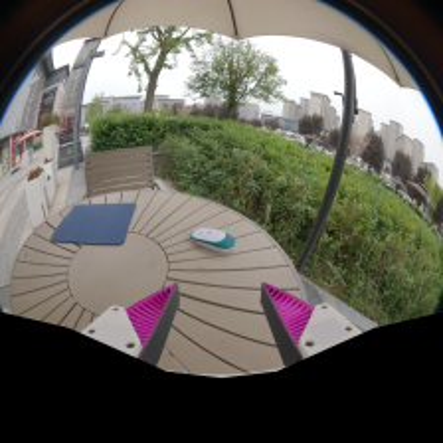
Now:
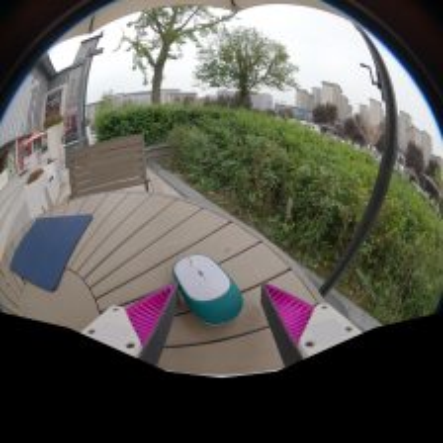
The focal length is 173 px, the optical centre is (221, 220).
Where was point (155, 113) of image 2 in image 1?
[149, 122]
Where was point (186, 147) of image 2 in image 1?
[178, 157]
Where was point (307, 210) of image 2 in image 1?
[283, 214]
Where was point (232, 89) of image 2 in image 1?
[220, 100]
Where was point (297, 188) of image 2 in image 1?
[275, 196]
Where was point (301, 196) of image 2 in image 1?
[278, 202]
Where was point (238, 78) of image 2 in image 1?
[227, 90]
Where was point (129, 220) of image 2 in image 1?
[165, 207]
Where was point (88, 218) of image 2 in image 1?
[132, 205]
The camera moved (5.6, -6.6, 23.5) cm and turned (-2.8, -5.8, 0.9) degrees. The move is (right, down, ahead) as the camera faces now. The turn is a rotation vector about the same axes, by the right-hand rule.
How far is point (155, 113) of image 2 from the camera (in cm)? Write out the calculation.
Same point in image 1: (149, 122)
Lens distortion: too large to triangulate
Depth by eye ≈ 261.0 cm
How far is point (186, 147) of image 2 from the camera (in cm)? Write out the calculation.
Same point in image 1: (178, 157)
Lens distortion: too large to triangulate
Depth by eye ≈ 210.7 cm
